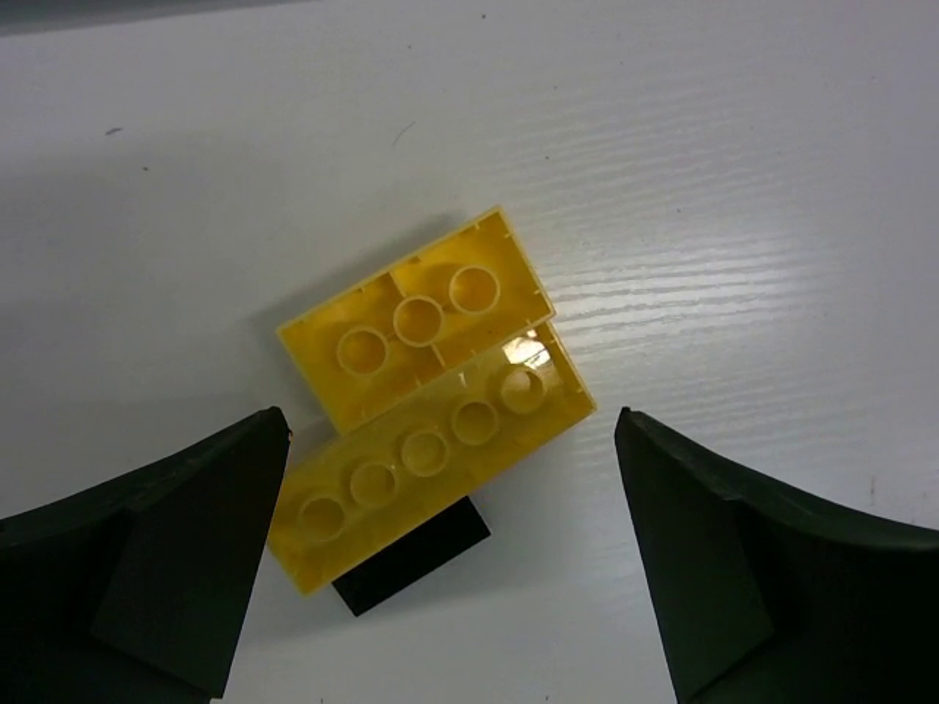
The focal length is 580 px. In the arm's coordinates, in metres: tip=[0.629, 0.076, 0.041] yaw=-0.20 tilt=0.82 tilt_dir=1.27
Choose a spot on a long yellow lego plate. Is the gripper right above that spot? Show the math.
Long yellow lego plate: pixel (386, 477)
Going straight down, the gripper lands at: (447, 420)
Error right in the picture ~ -0.016 m
Error up in the picture ~ -0.016 m
Picture right, in the arm's axes = (cos(yaw), sin(yaw)) = (cos(-0.20), sin(-0.20)) = (0.980, -0.199)
Picture up, in the arm's axes = (-sin(yaw), cos(yaw)) = (0.199, 0.980)
Move = error right * picture right + error up * picture up = -0.016 * (0.980, -0.199) + (-0.016) * (0.199, 0.980) = (-0.019, -0.012) m
New position = tip + move = (0.629, 0.076) + (-0.019, -0.012) = (0.610, 0.064) m
Length of the move = sqrt((-0.019)**2 + (-0.012)**2) = 0.022 m
Lined up (within 0.02 m)? 0.022 >= 0.02, so no
